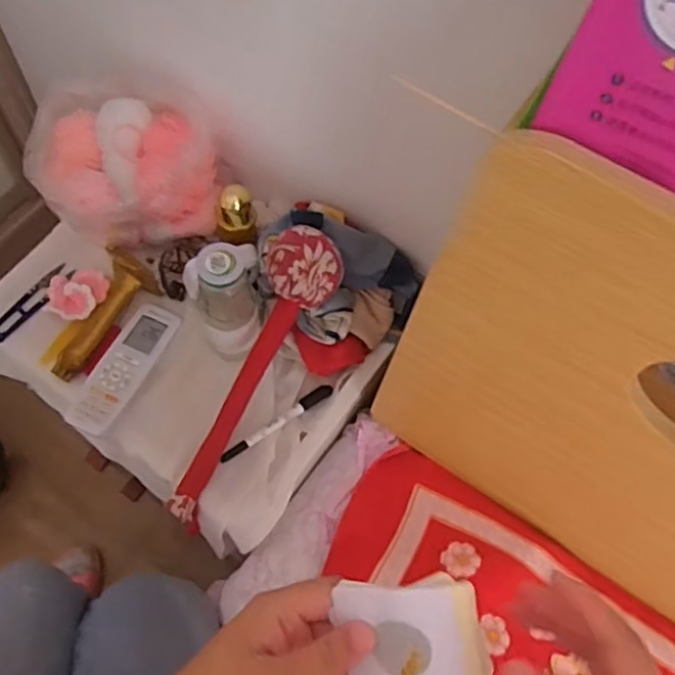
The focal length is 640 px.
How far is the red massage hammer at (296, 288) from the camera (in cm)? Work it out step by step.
Edges: (304, 224), (193, 524)
Real span parallel to the image plane ≈ 32.0 cm
Apparent span = sqrt((304 - 193)^2 + (524 - 224)^2) = 320 px
Distance from the camera = focal length * real span / apparent span = 640 * 32.0 / 320 = 64.0 cm
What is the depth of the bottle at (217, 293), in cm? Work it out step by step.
Edges: (219, 241), (227, 357)
Real span parallel to the image plane ≈ 11.6 cm
Apparent span = sqrt((227 - 219)^2 + (357 - 241)^2) = 116 px
Distance from the camera = focal length * real span / apparent span = 640 * 11.6 / 116 = 64.0 cm
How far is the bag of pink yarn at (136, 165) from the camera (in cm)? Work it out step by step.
Edges: (23, 167), (223, 167)
Real span parallel to the image plane ≈ 23.0 cm
Apparent span = 223 - 23 = 200 px
Distance from the camera = focal length * real span / apparent span = 640 * 23.0 / 200 = 73.6 cm
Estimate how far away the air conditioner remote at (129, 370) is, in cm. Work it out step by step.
Edges: (165, 309), (79, 431)
Real span parallel to the image plane ≈ 16.1 cm
Apparent span = sqrt((165 - 79)^2 + (431 - 309)^2) = 149 px
Distance from the camera = focal length * real span / apparent span = 640 * 16.1 / 149 = 69.2 cm
